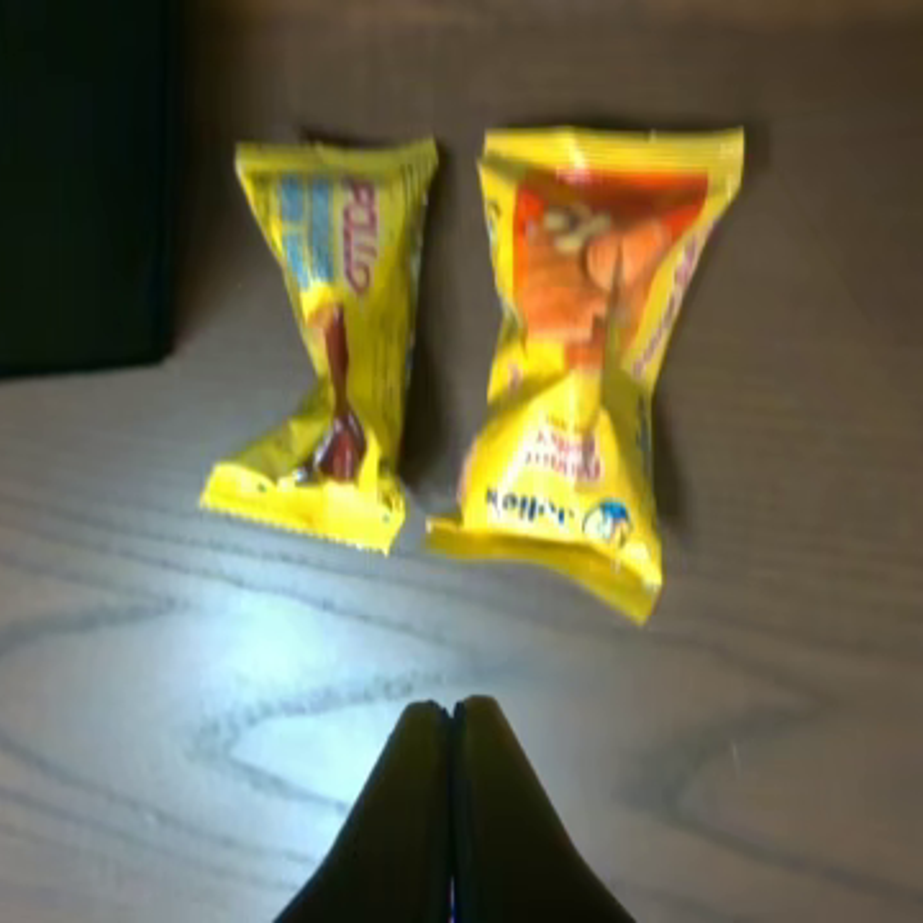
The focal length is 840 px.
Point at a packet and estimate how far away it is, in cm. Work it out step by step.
Location: (608, 201)
Endpoints: (534, 562), (617, 134)
Size in the image = √((617 - 534)² + (562 - 134)²) = 436 px
Real size ≈ 11.1 cm
Distance from the camera = focal length · real size / size in the image = 840 · 11.1 / 436 = 21.4 cm
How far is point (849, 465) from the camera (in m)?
0.224
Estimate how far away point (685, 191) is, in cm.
20.2
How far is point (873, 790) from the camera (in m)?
0.235
